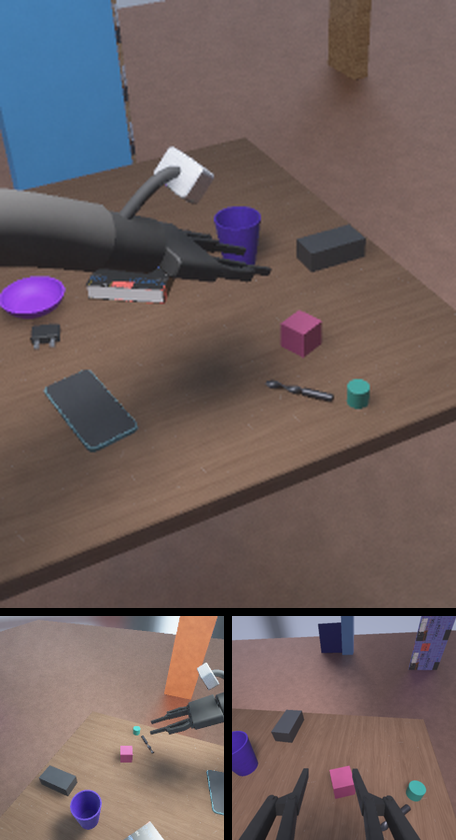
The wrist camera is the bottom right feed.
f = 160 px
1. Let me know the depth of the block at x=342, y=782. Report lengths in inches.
11.3 inches
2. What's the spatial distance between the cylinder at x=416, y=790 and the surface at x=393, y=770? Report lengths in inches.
2.6 inches
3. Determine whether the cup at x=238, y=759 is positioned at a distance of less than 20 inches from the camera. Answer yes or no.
Yes
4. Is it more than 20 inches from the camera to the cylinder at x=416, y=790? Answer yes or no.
No
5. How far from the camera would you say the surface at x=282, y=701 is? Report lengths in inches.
77.1 inches
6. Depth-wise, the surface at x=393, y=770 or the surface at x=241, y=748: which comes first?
The surface at x=241, y=748
